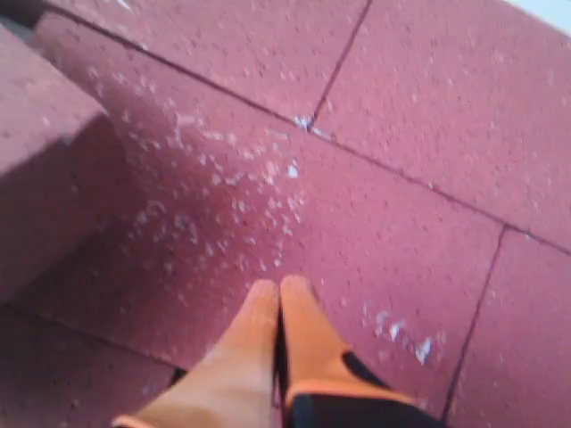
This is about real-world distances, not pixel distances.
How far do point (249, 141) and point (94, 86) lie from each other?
0.227ft

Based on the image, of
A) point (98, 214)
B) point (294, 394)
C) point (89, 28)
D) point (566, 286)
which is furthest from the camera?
point (566, 286)

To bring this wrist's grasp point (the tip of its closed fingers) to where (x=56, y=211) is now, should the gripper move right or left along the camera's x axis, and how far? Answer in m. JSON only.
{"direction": "left", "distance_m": 0.072}

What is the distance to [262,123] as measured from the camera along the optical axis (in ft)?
0.657

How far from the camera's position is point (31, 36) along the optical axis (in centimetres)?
18.5

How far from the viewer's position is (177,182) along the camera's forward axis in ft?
0.619

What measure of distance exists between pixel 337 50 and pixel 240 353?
170 millimetres

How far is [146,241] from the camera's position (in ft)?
0.600

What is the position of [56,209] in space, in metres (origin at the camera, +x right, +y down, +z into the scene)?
(-0.072, 0.005, 0.141)

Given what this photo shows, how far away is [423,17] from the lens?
22.7 cm

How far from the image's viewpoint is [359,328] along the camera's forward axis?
197 millimetres

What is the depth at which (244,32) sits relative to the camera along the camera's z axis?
205mm

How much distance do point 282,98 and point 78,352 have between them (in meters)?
0.136

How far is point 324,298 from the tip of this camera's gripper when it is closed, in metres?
0.079

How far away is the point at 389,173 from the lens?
210 mm

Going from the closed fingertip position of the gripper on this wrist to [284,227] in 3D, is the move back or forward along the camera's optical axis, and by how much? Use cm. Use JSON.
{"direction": "forward", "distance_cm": 7.6}

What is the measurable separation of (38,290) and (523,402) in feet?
0.723

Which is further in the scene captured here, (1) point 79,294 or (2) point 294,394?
(1) point 79,294

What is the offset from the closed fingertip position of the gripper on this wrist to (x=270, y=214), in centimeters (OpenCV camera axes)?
(-0.5, -2.3, 7.5)

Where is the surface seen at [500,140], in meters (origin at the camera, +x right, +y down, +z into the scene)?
(0.110, -0.028, 0.226)

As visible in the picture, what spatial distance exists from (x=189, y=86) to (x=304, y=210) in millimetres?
76

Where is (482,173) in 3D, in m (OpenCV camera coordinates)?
(0.099, -0.011, 0.221)

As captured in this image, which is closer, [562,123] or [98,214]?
[98,214]

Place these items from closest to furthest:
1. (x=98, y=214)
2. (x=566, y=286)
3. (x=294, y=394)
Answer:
1. (x=294, y=394)
2. (x=98, y=214)
3. (x=566, y=286)

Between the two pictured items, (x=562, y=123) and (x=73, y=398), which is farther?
(x=562, y=123)

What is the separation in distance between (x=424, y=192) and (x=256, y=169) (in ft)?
0.269

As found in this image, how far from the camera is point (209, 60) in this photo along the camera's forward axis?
19.9 centimetres
